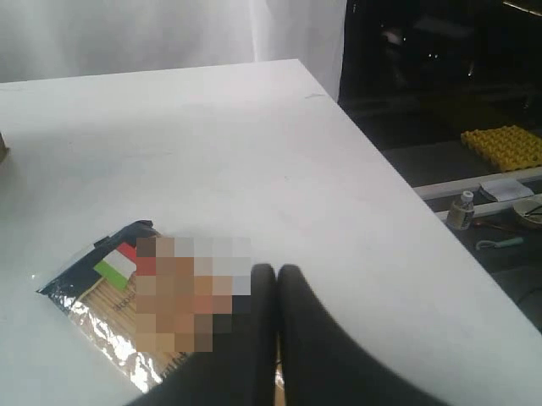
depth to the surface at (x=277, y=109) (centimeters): 59.9
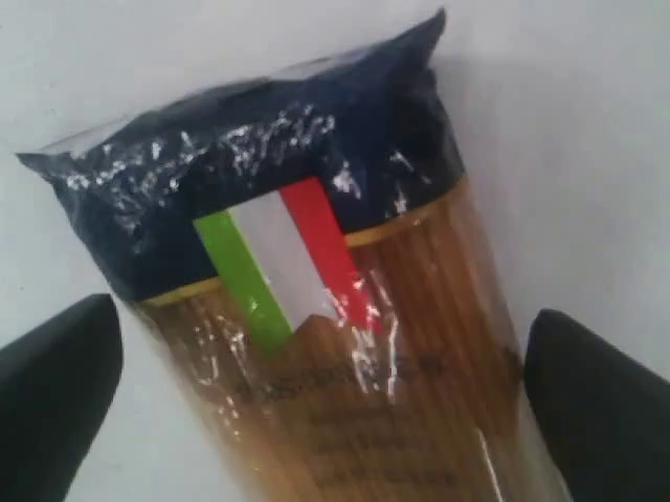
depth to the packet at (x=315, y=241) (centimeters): 12.1
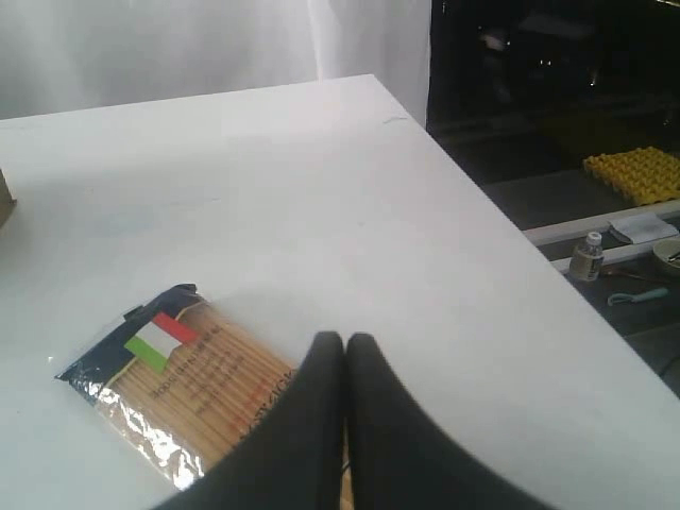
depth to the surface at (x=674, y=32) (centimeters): 170.8
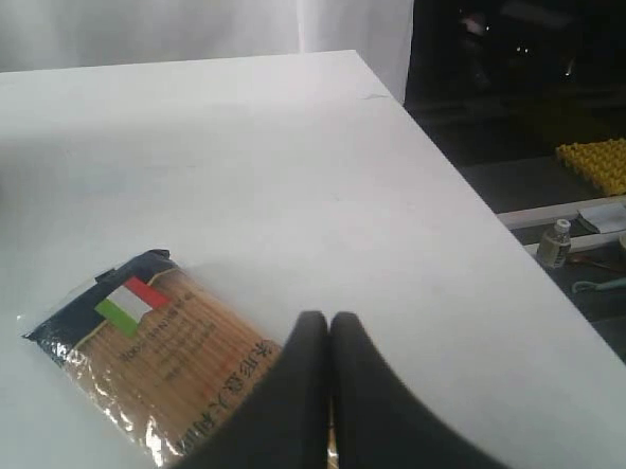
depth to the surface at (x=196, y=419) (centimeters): 27.2
